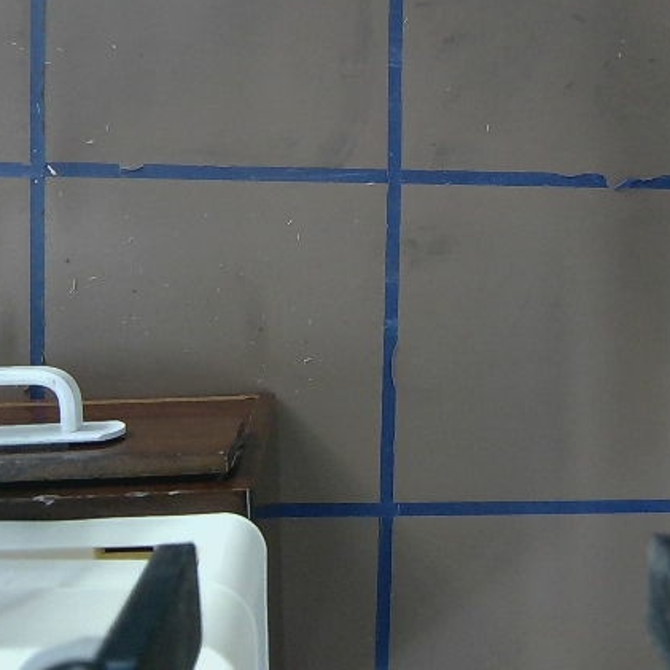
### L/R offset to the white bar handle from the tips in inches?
7.1 to the left

